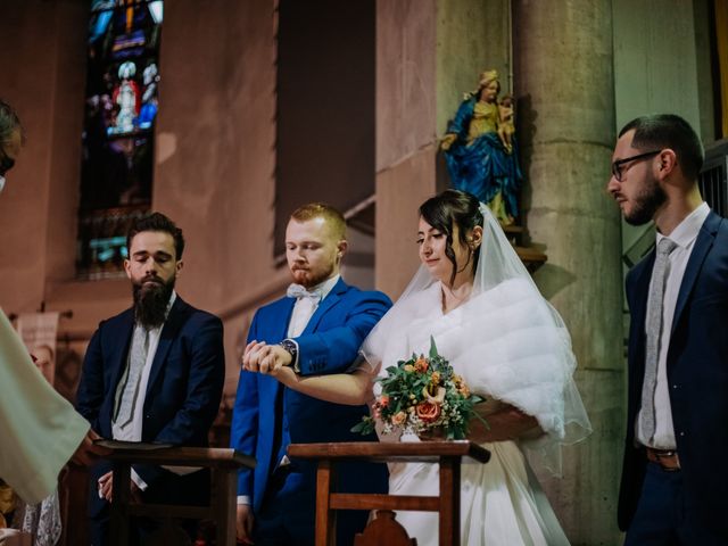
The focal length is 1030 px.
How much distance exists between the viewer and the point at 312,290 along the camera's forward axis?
4.20 metres

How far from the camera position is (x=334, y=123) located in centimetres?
888

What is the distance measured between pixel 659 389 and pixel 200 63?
25.2 ft

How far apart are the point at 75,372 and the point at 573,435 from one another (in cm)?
691

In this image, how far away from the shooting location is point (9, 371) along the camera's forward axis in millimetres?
3006

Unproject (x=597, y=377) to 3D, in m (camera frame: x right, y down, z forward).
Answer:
(1.39, 0.62, 6.11)

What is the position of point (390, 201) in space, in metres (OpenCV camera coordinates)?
(0.19, -0.50, 7.26)

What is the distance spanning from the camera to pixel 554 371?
11.6 feet

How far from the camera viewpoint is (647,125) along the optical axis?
3434 millimetres

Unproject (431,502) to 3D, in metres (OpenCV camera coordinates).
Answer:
(0.19, 0.66, 2.93)

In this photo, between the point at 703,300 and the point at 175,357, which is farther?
the point at 175,357

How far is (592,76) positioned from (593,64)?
3.2 inches

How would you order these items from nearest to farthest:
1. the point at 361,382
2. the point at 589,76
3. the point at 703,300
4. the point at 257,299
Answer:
the point at 703,300 → the point at 361,382 → the point at 589,76 → the point at 257,299

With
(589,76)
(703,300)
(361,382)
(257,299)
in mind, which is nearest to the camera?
(703,300)

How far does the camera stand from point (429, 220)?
378cm

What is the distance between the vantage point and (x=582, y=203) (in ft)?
20.6

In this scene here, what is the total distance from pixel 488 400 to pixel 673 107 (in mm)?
3950

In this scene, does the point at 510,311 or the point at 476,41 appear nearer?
the point at 510,311

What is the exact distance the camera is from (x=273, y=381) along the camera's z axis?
13.3 feet

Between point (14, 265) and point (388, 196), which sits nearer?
point (388, 196)

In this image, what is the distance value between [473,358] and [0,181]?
5.44 feet

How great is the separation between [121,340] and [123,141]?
6.50 meters

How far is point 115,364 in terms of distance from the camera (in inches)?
172
